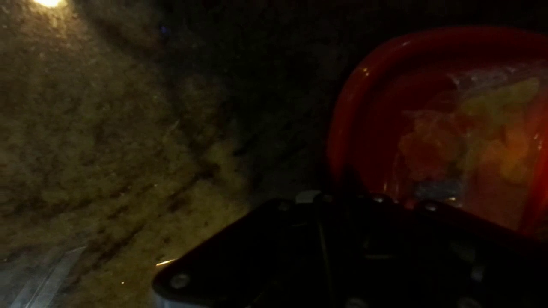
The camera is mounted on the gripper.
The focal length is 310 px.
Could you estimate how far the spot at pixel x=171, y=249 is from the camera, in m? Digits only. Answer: 0.18
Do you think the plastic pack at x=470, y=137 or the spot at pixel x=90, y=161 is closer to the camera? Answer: spot at pixel x=90, y=161
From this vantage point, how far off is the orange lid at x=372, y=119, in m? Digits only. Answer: 0.17
